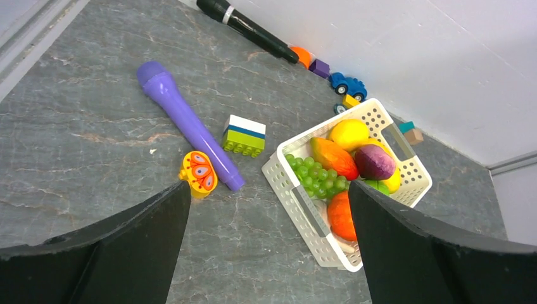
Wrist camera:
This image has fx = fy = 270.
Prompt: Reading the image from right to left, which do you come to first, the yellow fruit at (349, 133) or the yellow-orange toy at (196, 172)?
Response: the yellow fruit

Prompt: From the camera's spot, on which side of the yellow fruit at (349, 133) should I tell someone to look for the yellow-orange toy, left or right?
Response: left

